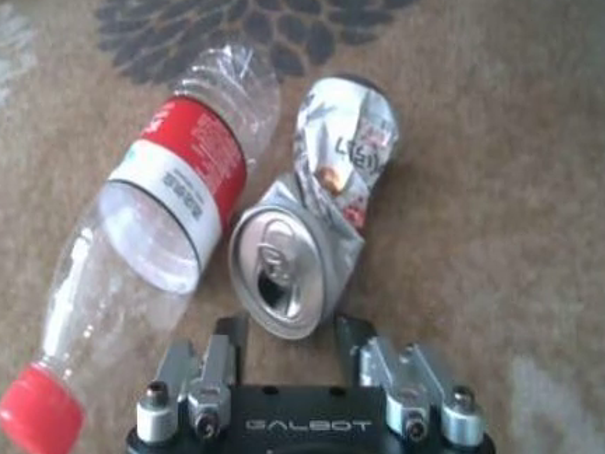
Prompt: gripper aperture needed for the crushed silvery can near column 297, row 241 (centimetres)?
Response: 5.2 cm wide.

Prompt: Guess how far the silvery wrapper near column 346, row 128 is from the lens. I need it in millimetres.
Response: About 251 mm from the camera.

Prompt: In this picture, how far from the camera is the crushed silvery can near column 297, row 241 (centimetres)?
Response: Estimated at 21.2 cm.

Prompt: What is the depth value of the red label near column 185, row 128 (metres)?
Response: Estimated at 0.241 m.

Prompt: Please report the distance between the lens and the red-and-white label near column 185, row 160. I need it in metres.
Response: I'd estimate 0.232 m.

